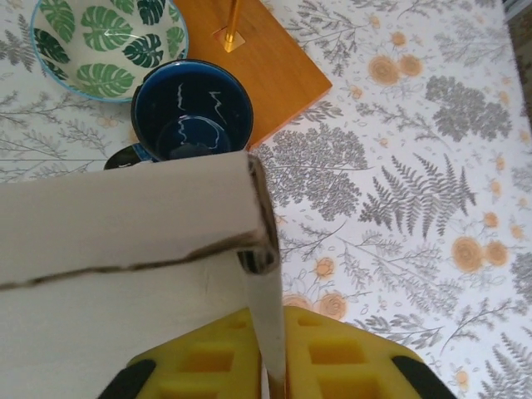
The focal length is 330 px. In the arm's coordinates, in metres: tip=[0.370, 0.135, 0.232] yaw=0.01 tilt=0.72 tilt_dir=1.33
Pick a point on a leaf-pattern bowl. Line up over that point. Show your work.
Leaf-pattern bowl: pixel (98, 46)
Going straight down, the gripper lands at: (221, 296)
Error right in the picture ≈ -0.124 m
Error up in the picture ≈ 0.232 m
Picture right, in the arm's axes = (cos(yaw), sin(yaw)) = (cos(0.01), sin(0.01)) = (1.000, 0.010)
Picture up, in the arm's axes = (-sin(yaw), cos(yaw)) = (-0.010, 1.000)
Move = error right × picture right + error up × picture up = -0.124 × (1.000, 0.010) + 0.232 × (-0.010, 1.000) = (-0.126, 0.231) m
New position = tip + move = (0.370, 0.135) + (-0.126, 0.231) = (0.244, 0.366) m
Distance to move = √((-0.126)² + 0.231²) = 0.263 m
Lined up before moving (within 0.02 m)? 0.263 ≥ 0.02, so no
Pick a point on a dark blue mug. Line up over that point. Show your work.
Dark blue mug: pixel (191, 108)
Going straight down, the gripper lands at: (221, 296)
Error right in the picture ≈ -0.033 m
Error up in the picture ≈ 0.165 m
Picture right, in the arm's axes = (cos(yaw), sin(yaw)) = (cos(0.01), sin(0.01)) = (1.000, 0.010)
Picture up, in the arm's axes = (-sin(yaw), cos(yaw)) = (-0.010, 1.000)
Move = error right × picture right + error up × picture up = -0.033 × (1.000, 0.010) + 0.165 × (-0.010, 1.000) = (-0.035, 0.165) m
New position = tip + move = (0.370, 0.135) + (-0.035, 0.165) = (0.335, 0.300) m
Distance to move = √((-0.035)² + 0.165²) = 0.169 m
Lined up before moving (within 0.02 m)? 0.169 ≥ 0.02, so no
